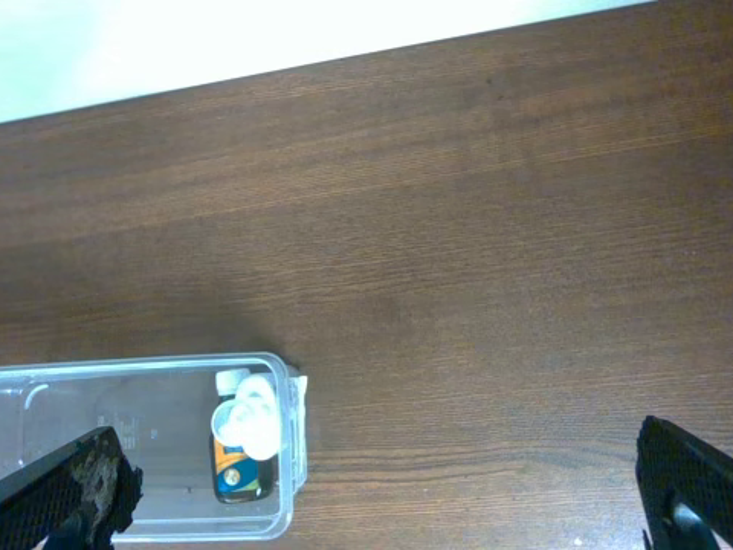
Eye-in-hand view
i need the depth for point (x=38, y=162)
21.5 in
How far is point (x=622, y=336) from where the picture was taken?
17.2 in
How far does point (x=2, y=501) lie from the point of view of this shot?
2.6 in
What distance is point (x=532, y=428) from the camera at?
17.1 in
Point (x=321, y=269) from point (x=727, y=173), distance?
15.2 in
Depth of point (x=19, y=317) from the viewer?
20.3 in
